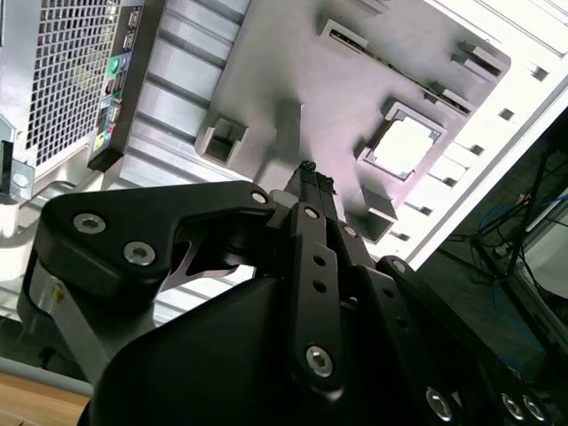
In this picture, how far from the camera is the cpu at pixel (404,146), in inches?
~12.7 inches.

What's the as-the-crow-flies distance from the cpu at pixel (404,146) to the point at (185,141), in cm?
~21.1 centimeters.

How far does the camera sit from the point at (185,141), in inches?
~13.8 inches.

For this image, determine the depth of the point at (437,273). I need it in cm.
~146.6 centimeters.

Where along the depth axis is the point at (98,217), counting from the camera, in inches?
~3.0 inches.

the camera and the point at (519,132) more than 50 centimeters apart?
No.

